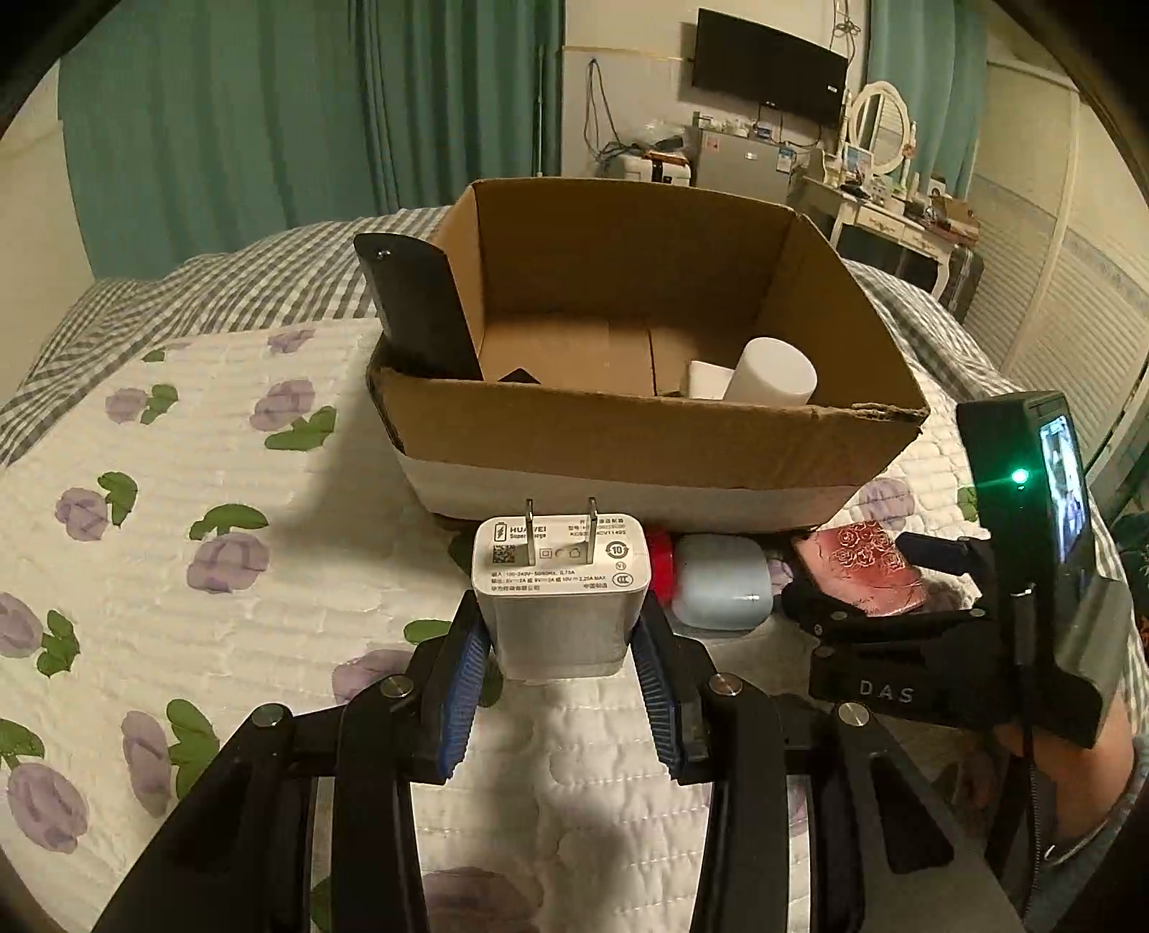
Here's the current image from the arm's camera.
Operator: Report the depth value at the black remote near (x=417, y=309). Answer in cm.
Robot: Somewhere near 11.5 cm.
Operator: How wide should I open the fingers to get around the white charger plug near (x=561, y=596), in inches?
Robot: Approximately 1.5 in.
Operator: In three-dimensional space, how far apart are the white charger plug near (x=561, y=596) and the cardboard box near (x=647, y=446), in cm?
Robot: About 7.2 cm.
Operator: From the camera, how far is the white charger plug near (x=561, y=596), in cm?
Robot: That's 9.4 cm.
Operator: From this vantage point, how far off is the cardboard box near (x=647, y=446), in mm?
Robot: It's roughly 147 mm from the lens.
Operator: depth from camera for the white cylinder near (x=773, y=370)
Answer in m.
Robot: Maybe 0.149 m.
